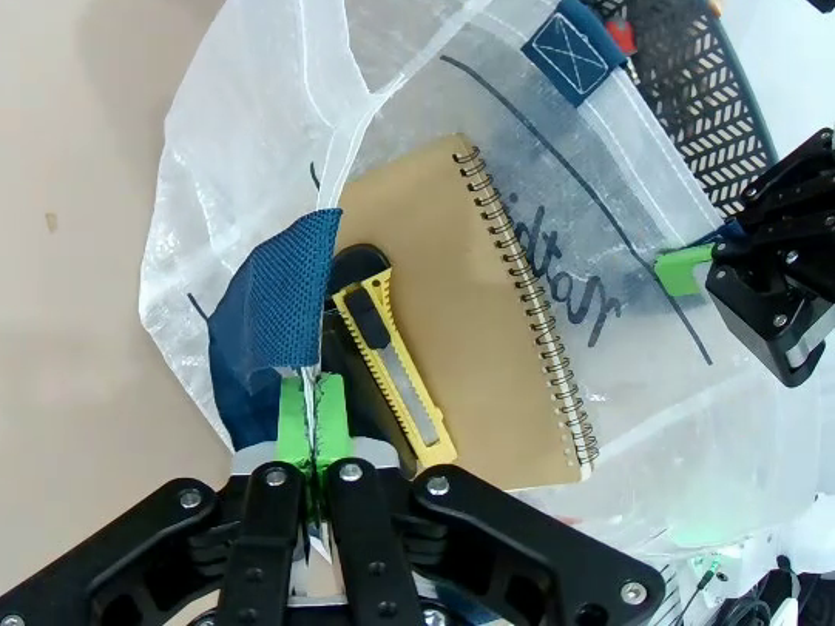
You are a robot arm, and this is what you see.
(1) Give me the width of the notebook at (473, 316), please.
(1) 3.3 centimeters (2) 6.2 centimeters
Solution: (2) 6.2 centimeters
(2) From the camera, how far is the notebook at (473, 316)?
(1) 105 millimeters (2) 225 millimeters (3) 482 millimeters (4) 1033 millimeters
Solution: (2) 225 millimeters
